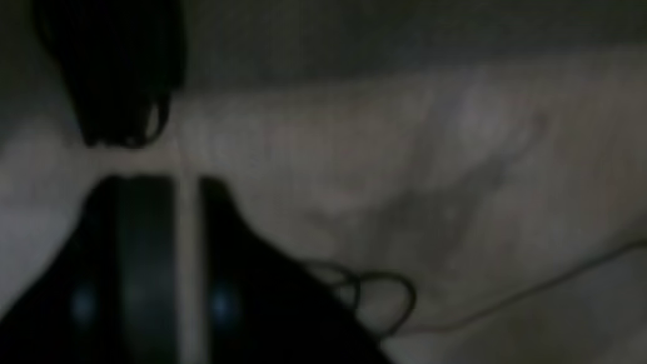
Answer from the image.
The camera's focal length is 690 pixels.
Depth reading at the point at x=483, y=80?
71.6 cm
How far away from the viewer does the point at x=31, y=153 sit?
65.5 cm
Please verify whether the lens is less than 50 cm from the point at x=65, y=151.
no
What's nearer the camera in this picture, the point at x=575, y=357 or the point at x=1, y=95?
the point at x=1, y=95
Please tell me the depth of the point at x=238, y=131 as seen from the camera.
70.8 cm
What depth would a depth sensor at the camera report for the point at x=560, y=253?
88.5 cm
